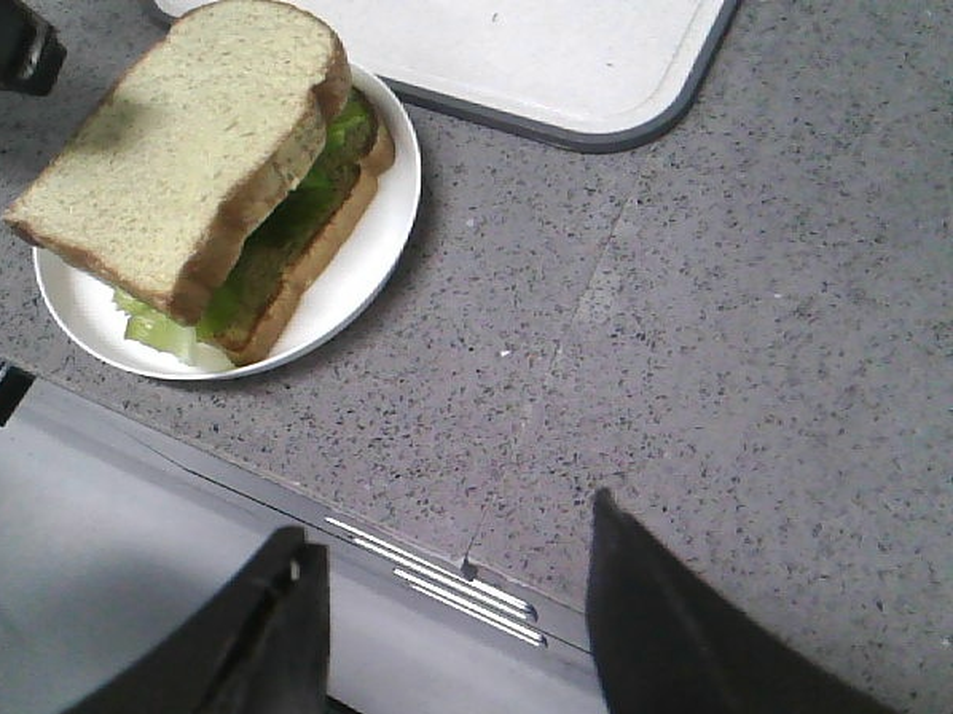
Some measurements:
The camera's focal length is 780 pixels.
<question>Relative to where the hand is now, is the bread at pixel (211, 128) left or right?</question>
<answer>Hmm, left.</answer>
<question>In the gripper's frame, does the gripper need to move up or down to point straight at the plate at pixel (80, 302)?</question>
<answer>You'd move down.</answer>
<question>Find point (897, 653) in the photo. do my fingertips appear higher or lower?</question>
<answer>In the photo, the fingertips appear higher than point (897, 653).</answer>
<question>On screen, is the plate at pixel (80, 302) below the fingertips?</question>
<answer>No.</answer>
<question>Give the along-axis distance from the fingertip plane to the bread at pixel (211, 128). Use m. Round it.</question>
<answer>0.23 m along the approach axis.</answer>
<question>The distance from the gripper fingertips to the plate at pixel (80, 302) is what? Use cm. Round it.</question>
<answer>30 cm in a straight line.</answer>
